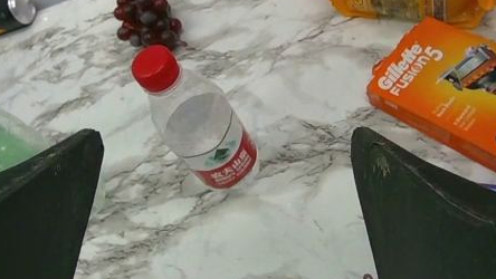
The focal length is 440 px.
Query: For a grab at the centre of this view, which way should the robot correct to get the cap near (155, 67), right or left?
Result: left
Query: To push the cap near (155, 67) out of the shot without it ever being centred, should the camera turn right or left?
Result: right
